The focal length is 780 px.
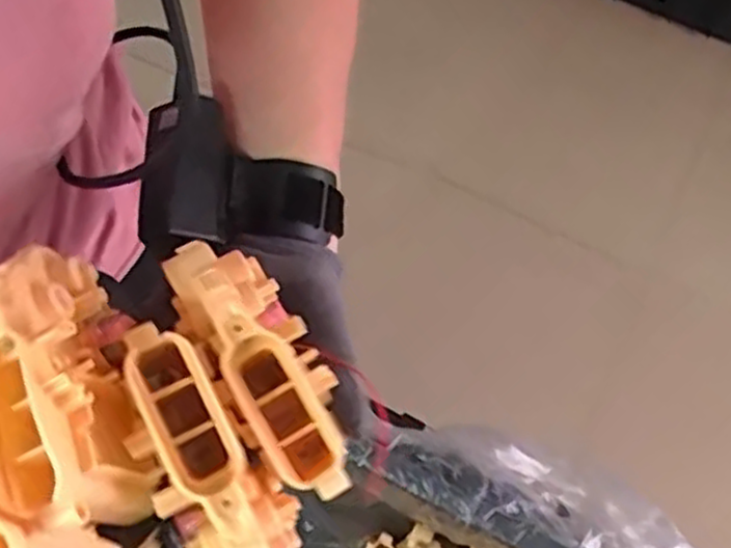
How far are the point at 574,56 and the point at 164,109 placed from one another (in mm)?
1194

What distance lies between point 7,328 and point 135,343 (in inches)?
1.55

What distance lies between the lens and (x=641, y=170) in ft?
4.431

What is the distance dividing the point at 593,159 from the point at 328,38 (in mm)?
1100

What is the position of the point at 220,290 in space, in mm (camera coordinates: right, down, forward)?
(-50, 6, 273)

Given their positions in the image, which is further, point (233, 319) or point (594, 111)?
point (594, 111)

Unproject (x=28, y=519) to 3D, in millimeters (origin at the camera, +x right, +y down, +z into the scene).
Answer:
(-96, 70, 228)

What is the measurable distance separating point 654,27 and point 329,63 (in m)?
1.133

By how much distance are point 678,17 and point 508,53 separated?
0.310m

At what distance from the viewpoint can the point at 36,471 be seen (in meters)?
0.240

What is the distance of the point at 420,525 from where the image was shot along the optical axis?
68.1cm

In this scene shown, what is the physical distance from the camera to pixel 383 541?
0.675 metres

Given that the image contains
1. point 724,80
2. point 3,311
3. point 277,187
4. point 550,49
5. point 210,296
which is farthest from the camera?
point 550,49

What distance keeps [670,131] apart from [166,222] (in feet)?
3.914

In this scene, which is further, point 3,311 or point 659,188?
point 659,188

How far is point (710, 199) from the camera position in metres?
1.281

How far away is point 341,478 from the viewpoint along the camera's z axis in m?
0.268

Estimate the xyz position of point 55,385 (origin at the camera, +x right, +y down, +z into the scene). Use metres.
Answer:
(-0.092, 0.033, 0.235)

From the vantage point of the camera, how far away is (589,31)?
1.387 m

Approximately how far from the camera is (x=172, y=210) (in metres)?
0.329

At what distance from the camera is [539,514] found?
552 millimetres

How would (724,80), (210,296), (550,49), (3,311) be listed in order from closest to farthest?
1. (3,311)
2. (210,296)
3. (724,80)
4. (550,49)

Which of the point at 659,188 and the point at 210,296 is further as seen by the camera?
the point at 659,188
